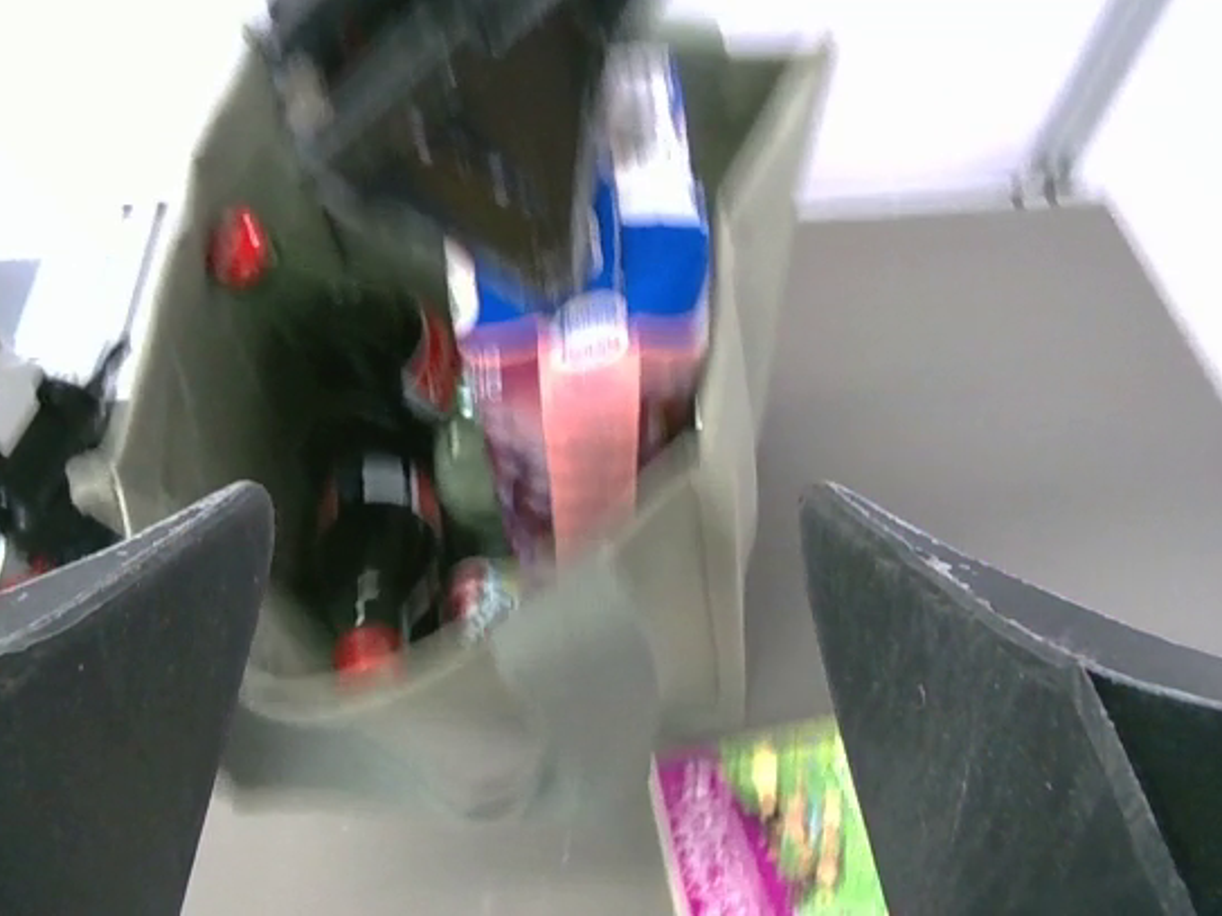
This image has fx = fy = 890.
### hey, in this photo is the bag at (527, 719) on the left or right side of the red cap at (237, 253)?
right

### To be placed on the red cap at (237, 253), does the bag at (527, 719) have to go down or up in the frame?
up

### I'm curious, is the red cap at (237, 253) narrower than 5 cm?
yes

